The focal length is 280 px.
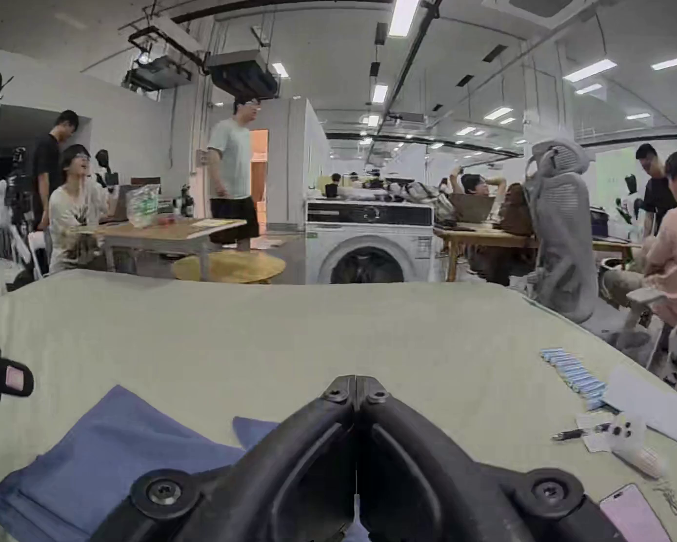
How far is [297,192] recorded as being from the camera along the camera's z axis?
598.0cm

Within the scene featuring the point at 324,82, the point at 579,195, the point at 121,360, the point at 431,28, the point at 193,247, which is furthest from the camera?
the point at 324,82

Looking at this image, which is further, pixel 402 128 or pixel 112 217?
pixel 402 128

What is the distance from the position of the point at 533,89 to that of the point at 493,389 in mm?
7177

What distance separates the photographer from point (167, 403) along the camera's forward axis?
0.350m

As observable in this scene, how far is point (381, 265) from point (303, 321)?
2.274ft

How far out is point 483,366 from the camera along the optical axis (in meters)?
0.467

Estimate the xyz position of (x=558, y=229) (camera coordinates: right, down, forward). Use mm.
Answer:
(803, -143, 794)

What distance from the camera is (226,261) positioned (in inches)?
71.65

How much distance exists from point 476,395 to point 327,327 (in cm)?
36.6

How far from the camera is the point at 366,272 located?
1305mm

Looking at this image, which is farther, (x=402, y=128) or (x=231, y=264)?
(x=402, y=128)

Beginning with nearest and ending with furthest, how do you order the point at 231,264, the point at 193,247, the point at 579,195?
the point at 579,195, the point at 193,247, the point at 231,264

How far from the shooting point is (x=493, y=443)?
28.7 cm

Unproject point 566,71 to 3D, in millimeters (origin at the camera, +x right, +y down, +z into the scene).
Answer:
(5315, -4670, 3834)

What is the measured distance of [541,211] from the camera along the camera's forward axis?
0.876m

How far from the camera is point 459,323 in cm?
65.5

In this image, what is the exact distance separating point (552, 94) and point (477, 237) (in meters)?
6.415

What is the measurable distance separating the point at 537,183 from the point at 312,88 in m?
7.758

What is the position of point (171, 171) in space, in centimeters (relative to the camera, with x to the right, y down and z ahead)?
(-365.4, -208.6, 508.8)

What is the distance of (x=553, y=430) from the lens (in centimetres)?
27.9

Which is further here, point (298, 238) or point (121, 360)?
point (298, 238)

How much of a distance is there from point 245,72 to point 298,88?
3.008 metres
